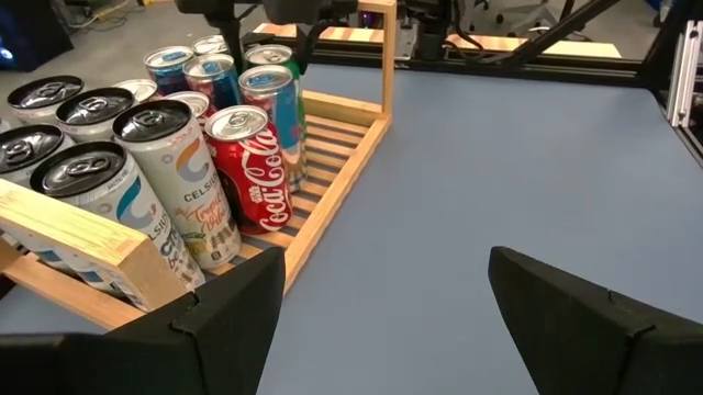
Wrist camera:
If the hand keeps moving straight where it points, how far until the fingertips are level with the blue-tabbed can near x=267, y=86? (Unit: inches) Close to 10.1 in.
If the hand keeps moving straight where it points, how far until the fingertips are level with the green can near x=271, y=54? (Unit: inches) Close to 12.8 in.
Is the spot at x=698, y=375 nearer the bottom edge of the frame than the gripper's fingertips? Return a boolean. True.
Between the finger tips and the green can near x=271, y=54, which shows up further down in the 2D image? In the 2D image, the finger tips appear further down.
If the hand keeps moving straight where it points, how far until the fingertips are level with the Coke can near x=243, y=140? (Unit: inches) Close to 7.9 in.
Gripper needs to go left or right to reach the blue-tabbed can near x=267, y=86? I'd say left.
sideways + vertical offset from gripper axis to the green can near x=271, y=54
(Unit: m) Move the gripper 0.103 m left and 0.074 m up.
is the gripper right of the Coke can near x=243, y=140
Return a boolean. true
